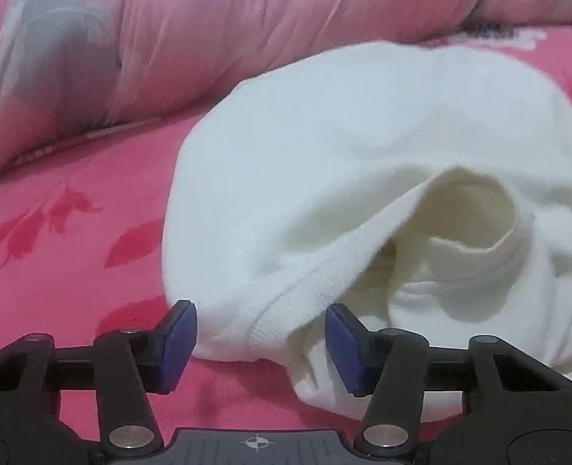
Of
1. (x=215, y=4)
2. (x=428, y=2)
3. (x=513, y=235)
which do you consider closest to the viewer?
(x=513, y=235)

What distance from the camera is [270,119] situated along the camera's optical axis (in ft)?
0.912

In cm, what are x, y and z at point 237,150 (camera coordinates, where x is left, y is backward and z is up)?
(3.0, -26.1, 5.0)

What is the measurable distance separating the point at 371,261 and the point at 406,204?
2.9 cm

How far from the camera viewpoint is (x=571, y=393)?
0.217 feet

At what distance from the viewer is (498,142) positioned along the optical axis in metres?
0.183

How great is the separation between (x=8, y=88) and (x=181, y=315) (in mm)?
393

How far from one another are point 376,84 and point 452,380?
0.750 feet

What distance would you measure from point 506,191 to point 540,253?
0.109 feet

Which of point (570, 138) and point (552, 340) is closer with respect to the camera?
point (552, 340)

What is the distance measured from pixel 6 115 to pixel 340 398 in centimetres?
43.6

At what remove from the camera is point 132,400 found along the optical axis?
71 mm

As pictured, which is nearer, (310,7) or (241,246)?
(241,246)

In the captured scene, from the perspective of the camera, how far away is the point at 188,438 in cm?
6.2

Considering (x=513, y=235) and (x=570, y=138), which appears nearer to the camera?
(x=513, y=235)

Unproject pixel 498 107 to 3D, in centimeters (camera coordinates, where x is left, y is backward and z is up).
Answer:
(-11.8, -20.9, 6.7)

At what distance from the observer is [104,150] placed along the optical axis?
1.423 ft

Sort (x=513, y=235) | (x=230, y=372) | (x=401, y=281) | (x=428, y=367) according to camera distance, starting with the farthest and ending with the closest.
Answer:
(x=230, y=372), (x=401, y=281), (x=513, y=235), (x=428, y=367)

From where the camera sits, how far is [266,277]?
18.4cm

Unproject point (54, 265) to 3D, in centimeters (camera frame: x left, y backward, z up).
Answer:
(16.8, -28.2, -2.5)

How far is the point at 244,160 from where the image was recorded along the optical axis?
251 mm

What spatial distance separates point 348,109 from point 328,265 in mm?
132

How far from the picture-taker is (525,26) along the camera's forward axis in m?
0.649
